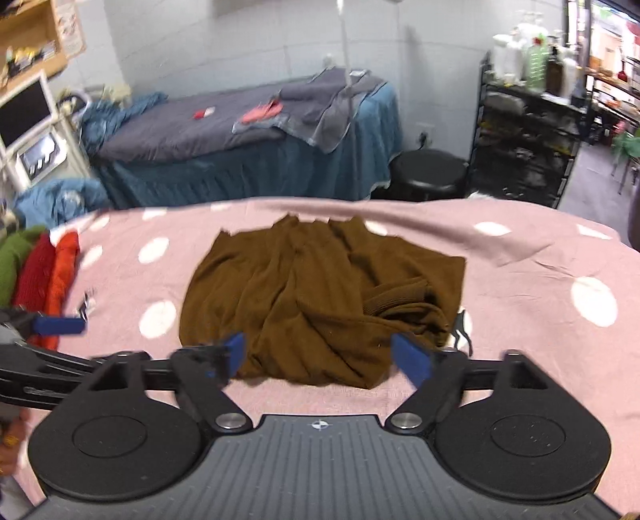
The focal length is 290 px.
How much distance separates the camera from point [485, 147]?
0.762 meters
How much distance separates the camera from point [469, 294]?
0.316 meters
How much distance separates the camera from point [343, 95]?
0.771 meters
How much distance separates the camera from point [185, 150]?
0.927 meters
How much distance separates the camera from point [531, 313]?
0.265 meters
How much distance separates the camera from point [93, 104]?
1.102 meters
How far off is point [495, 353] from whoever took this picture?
0.258 meters
